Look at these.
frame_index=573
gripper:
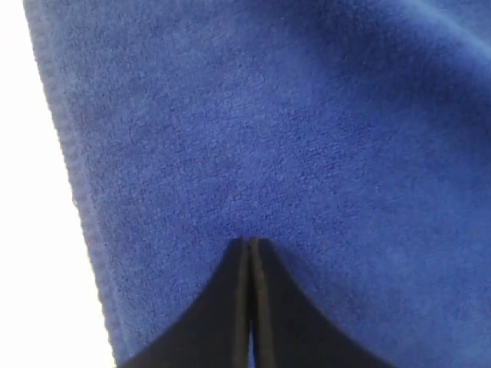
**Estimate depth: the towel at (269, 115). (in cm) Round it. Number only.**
12

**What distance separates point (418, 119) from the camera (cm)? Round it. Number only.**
12

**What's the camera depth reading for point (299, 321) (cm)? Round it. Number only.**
7

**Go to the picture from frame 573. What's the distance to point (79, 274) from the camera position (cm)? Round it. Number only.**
12

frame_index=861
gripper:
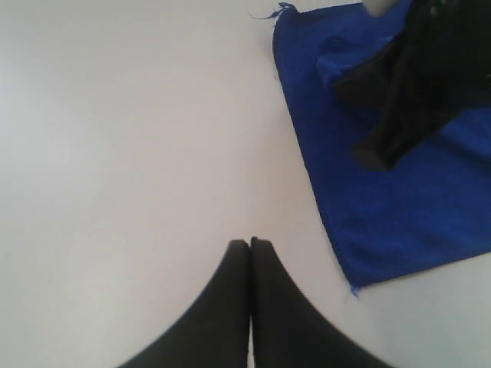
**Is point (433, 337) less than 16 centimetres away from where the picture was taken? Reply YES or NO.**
NO

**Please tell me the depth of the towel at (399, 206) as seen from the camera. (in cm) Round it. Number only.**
33

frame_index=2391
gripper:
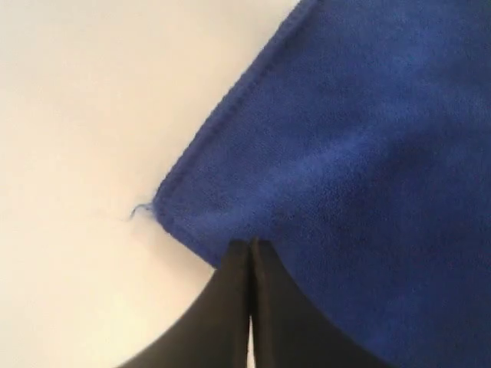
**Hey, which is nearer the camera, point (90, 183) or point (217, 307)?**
point (217, 307)

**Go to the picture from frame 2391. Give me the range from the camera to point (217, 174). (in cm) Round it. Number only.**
19

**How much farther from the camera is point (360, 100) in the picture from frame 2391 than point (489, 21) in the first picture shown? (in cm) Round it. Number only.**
7

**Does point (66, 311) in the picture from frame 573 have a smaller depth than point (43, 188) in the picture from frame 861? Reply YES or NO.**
YES

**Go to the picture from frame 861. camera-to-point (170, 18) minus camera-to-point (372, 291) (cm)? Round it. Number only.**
12

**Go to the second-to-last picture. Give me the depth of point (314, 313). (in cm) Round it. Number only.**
8

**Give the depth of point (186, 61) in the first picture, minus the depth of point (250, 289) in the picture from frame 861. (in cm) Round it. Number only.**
3

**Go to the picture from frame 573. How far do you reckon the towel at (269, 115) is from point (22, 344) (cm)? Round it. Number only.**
11

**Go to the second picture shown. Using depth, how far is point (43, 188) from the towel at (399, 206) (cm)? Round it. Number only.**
32

